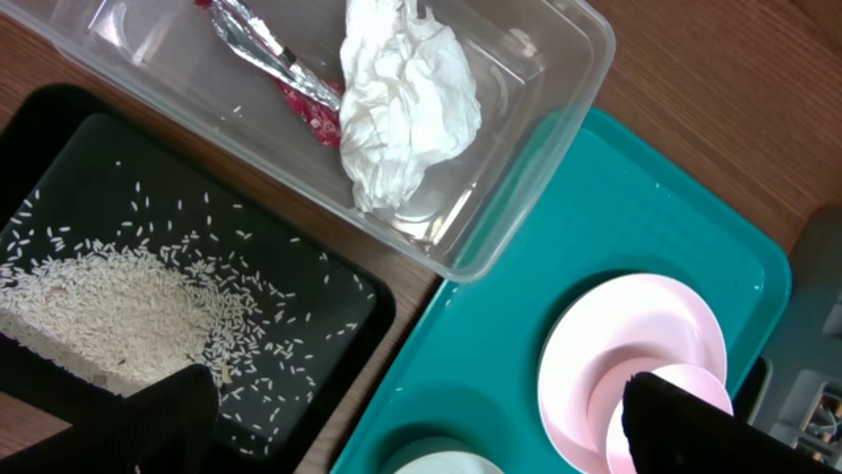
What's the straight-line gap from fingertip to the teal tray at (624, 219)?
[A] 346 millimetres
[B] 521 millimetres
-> A
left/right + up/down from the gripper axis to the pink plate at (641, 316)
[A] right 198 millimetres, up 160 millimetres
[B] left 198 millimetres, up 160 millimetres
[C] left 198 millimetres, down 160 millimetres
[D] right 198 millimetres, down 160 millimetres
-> D
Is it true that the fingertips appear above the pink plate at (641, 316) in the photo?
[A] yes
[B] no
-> B
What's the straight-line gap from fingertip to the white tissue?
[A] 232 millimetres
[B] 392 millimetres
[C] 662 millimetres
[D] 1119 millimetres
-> A
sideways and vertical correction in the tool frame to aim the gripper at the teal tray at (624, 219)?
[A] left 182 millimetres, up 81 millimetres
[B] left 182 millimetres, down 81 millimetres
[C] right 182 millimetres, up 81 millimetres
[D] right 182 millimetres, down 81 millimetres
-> D
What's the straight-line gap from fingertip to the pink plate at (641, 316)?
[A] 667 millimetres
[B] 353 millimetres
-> B
